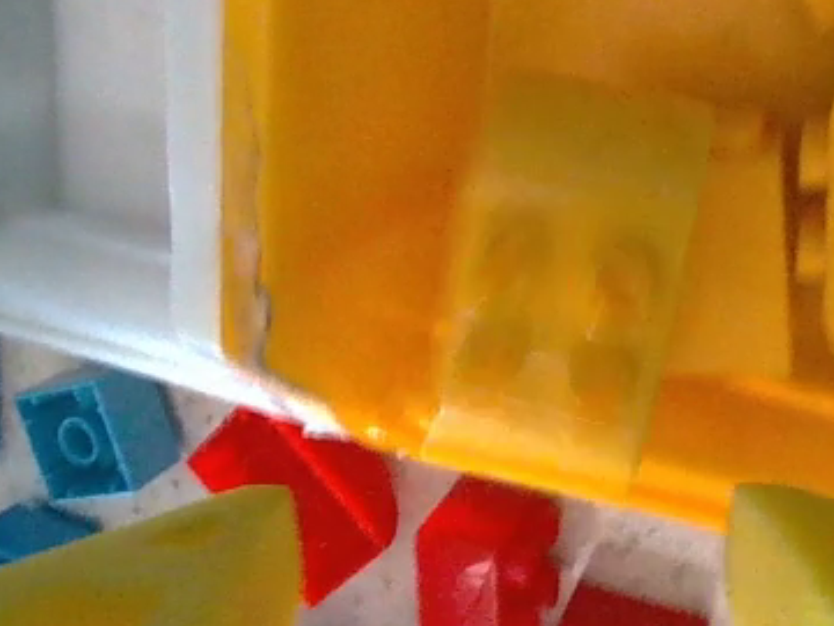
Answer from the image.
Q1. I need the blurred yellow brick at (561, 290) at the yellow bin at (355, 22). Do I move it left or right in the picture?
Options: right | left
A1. left

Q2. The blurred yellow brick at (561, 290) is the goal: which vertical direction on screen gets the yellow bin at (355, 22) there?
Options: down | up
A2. down

